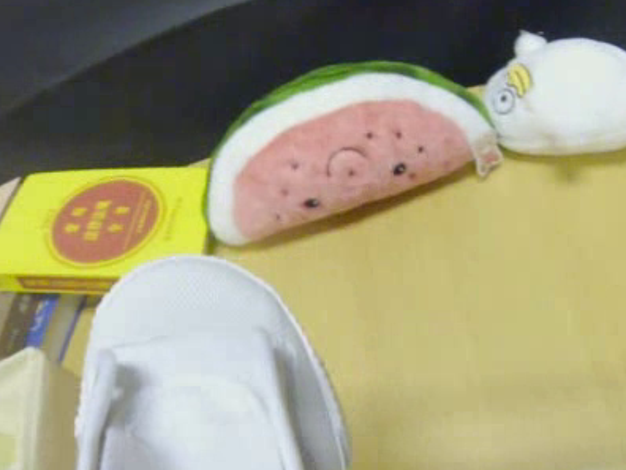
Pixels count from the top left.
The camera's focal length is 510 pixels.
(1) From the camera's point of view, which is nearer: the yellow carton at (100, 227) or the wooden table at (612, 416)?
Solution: wooden table
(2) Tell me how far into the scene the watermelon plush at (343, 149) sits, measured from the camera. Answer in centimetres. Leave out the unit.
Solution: 46.4
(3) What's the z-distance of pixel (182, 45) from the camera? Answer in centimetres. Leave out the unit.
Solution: 66.1
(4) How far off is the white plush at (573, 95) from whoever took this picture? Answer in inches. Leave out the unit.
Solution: 16.8
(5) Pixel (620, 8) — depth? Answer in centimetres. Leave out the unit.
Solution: 61.7
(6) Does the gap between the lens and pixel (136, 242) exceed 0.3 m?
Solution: Yes
